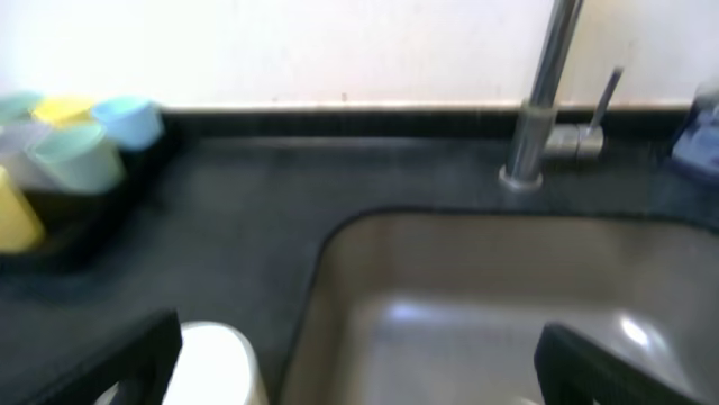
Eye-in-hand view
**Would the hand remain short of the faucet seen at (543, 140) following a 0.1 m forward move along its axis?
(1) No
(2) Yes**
(2)

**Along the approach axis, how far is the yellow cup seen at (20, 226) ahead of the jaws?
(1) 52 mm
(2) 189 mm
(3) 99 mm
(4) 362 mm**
(2)

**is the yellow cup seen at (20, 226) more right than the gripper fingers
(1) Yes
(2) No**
(2)

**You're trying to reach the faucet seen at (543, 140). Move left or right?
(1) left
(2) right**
(2)

